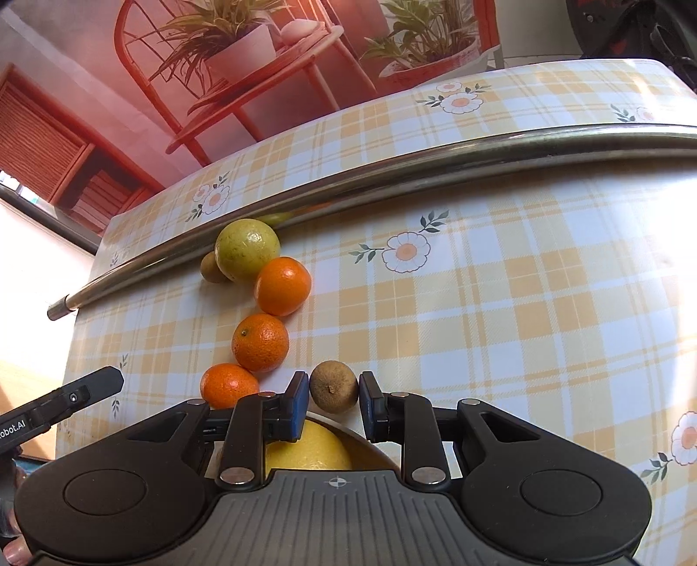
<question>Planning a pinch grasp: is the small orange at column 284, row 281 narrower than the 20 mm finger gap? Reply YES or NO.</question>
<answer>NO</answer>
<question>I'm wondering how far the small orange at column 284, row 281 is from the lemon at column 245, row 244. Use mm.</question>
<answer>I'd say 41 mm.</answer>
